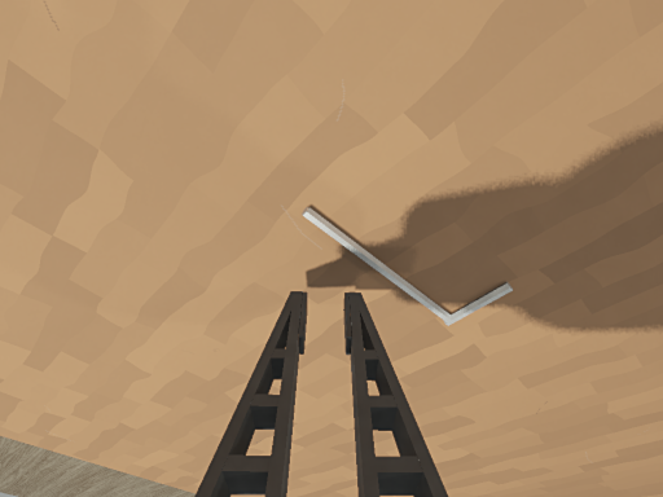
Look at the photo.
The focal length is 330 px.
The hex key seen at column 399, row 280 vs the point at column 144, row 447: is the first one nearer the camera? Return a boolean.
true

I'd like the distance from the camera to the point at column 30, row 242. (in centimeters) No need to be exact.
12cm

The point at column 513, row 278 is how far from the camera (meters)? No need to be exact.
0.13m

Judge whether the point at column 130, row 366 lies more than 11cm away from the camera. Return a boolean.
true

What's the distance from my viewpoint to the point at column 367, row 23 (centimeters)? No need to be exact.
8cm

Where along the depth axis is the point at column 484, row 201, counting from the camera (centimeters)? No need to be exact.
11cm

